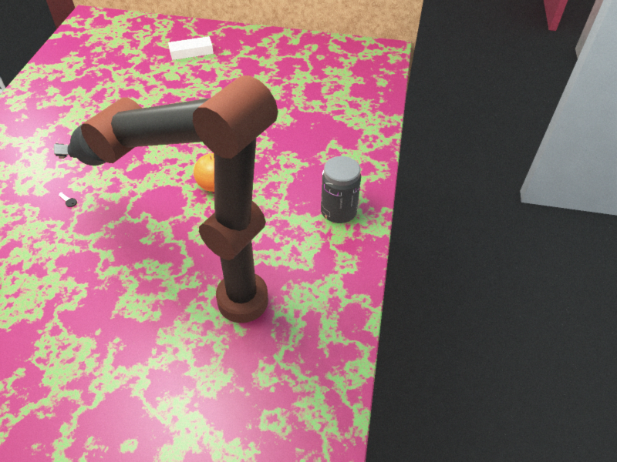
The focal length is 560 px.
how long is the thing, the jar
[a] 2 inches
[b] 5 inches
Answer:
b
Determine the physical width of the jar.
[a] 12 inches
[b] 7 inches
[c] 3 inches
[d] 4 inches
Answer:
c
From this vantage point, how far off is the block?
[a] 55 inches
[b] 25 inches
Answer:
a
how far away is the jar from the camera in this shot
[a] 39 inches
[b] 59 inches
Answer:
a
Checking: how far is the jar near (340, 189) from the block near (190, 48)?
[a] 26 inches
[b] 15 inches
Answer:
a
